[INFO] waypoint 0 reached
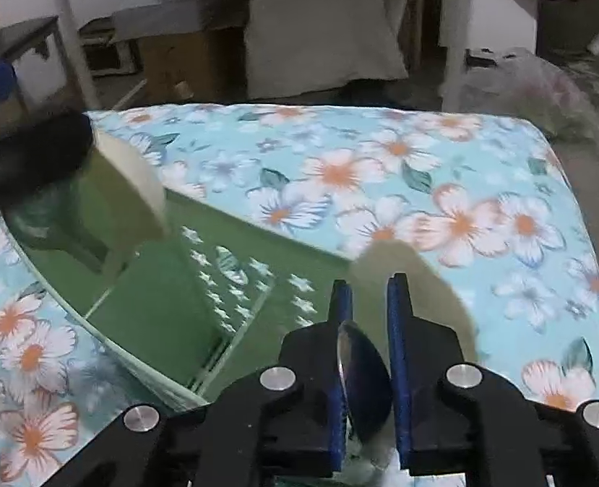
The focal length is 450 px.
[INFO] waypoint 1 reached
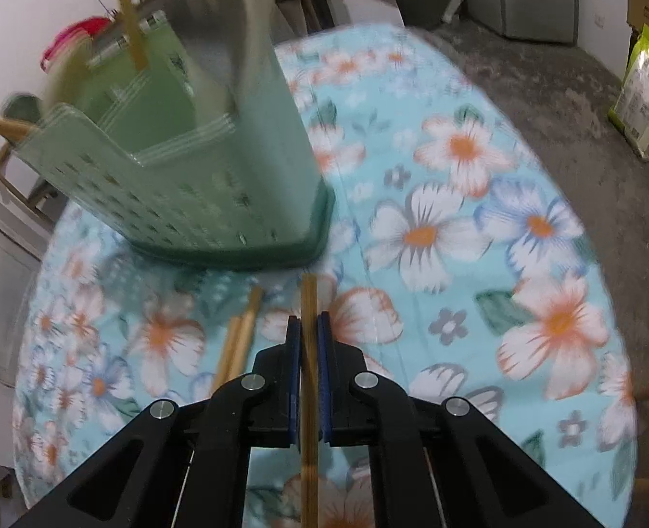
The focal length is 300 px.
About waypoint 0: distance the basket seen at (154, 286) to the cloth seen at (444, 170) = 25 cm
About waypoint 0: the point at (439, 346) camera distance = 9 cm
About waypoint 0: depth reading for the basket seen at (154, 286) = 20 cm
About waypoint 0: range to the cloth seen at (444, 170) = 35 cm
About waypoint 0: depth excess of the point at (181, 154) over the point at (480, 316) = 12 cm
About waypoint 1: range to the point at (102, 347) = 17 cm
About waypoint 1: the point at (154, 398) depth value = 15 cm
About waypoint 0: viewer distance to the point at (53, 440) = 24 cm
